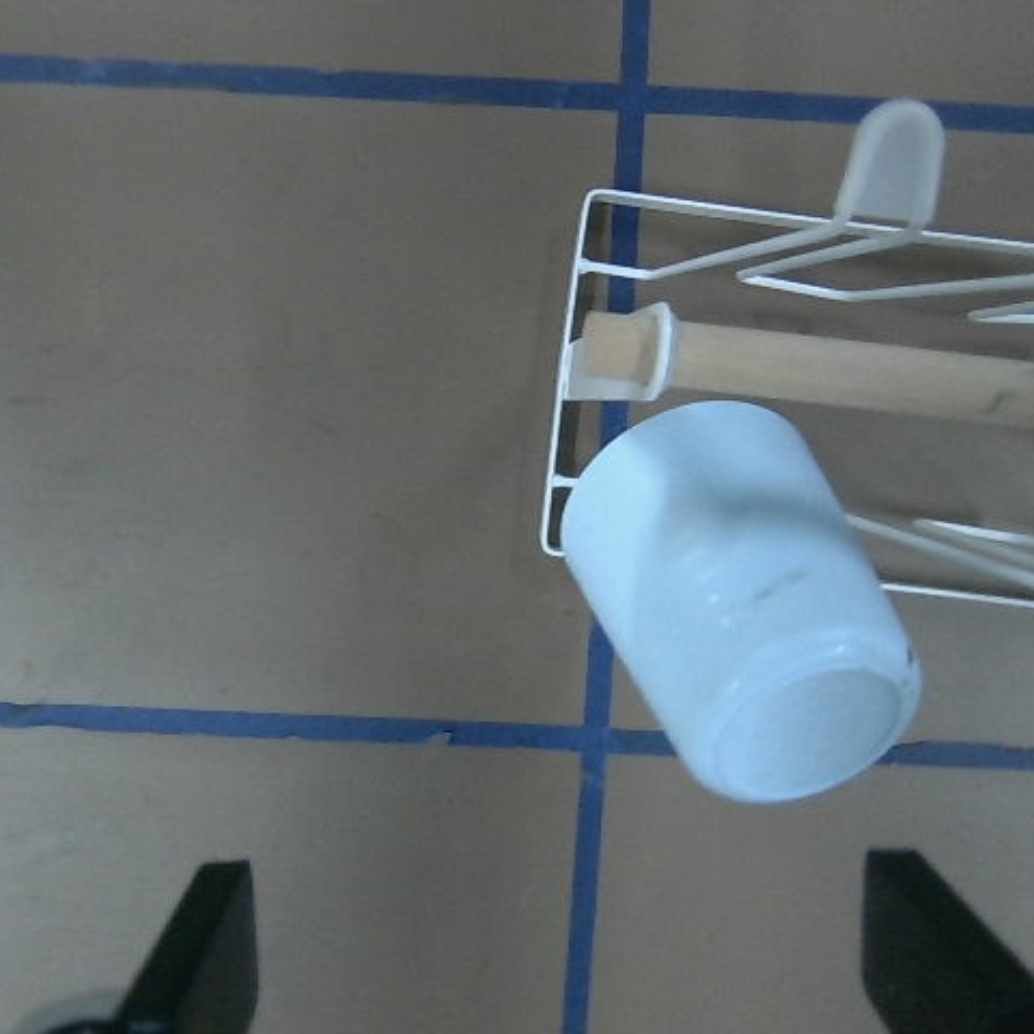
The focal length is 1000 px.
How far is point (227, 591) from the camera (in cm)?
37.9
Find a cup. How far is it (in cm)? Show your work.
Location: (716, 559)
Edge pixels: (641, 422), (842, 781)
Apparent size = √((842 - 641)² + (781 - 422)²) = 411 px
Physical size ≈ 10.2 cm
Depth = focal length · physical size / apparent size = 1000 · 10.2 / 411 = 24.8 cm
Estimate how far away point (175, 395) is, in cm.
37.0
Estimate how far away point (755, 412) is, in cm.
26.5
